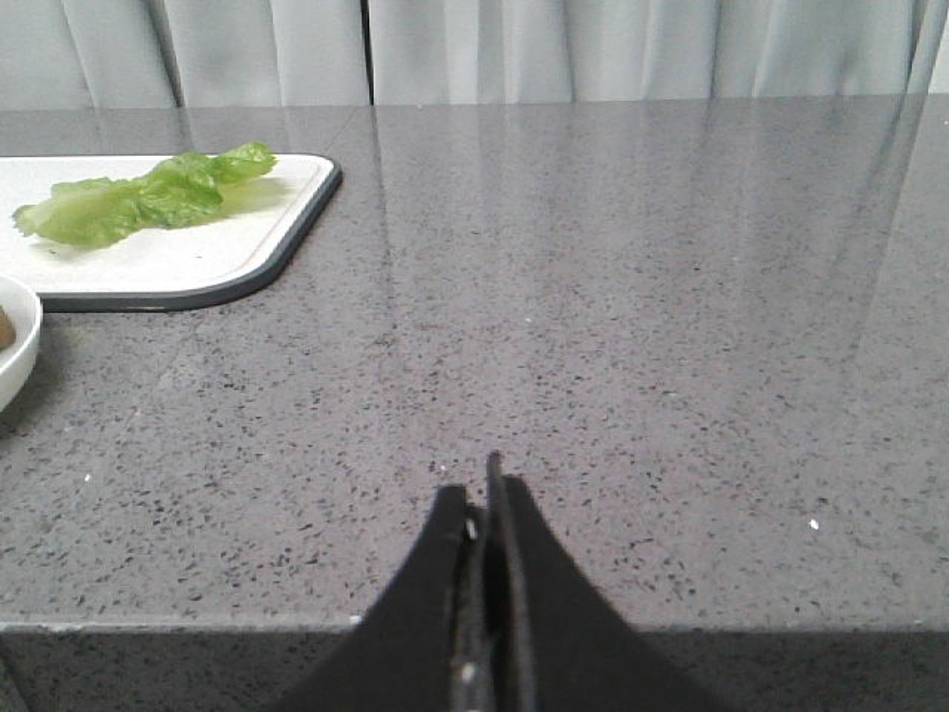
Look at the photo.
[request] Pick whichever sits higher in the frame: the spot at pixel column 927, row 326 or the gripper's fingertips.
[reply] the spot at pixel column 927, row 326
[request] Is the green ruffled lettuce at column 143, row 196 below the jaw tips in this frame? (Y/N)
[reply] N
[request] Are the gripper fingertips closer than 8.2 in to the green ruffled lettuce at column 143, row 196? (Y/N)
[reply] N
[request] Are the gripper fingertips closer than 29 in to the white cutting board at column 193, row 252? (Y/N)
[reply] Y
